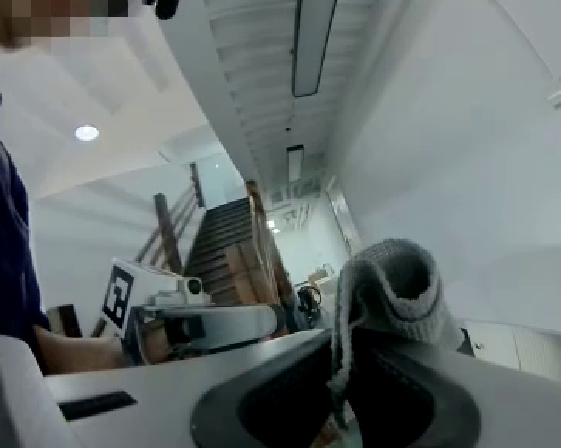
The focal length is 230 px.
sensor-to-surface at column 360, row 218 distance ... 293 centimetres.
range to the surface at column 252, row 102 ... 212 centimetres.
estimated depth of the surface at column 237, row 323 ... 21 centimetres.
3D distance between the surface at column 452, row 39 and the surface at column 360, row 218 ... 237 centimetres.
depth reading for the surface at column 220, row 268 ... 350 centimetres.
